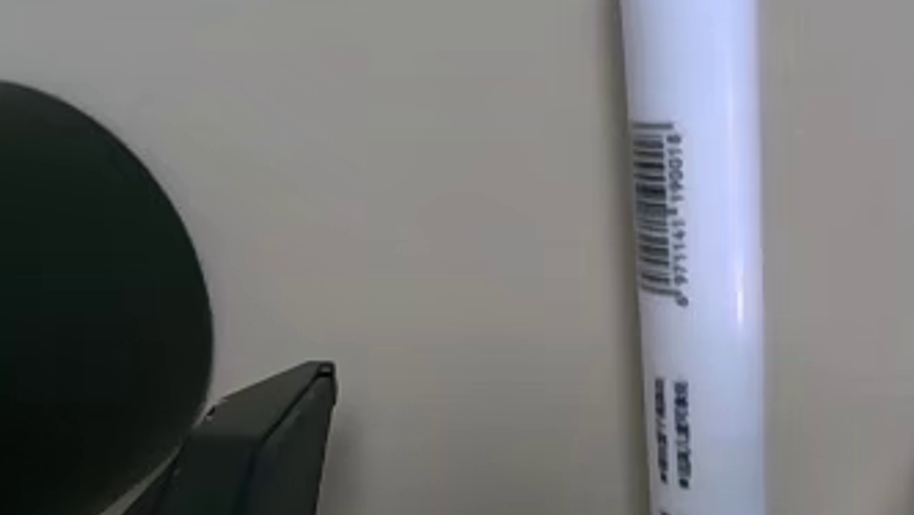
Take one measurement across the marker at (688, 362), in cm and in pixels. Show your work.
Physical size ≈ 1.5 cm
Edge pixels: (643, 363), (761, 361)
Size in pixels = √((761 - 643)² + (363 - 361)²) = 118 px
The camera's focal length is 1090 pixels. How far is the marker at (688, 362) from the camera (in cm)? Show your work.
Depth = focal length × physical size / size in pixels = 1090 × 1.5 / 118 = 13.9 cm
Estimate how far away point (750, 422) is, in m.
0.139
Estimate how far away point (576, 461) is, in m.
0.154
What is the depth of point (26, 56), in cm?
15.6
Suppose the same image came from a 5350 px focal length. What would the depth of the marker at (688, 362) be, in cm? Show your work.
Depth = focal length × physical size / size in pixels = 5350 × 1.5 / 118 = 68.0 cm
